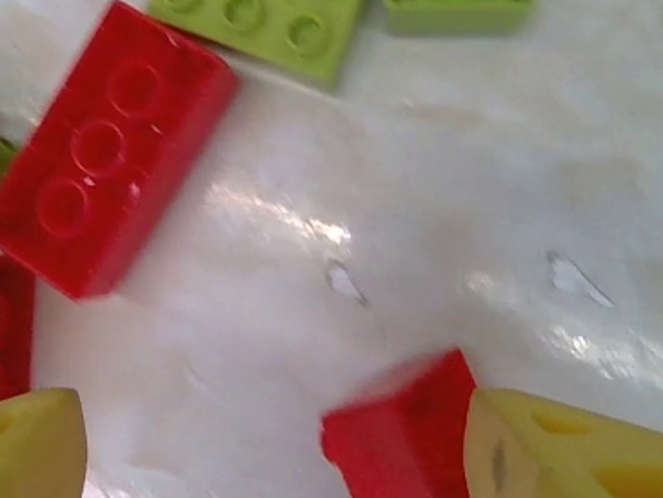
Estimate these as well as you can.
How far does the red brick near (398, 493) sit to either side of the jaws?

It's 2.4cm to the right.

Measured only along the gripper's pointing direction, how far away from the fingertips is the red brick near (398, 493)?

2.5cm more.

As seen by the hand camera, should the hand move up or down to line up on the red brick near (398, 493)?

Down, in the image.

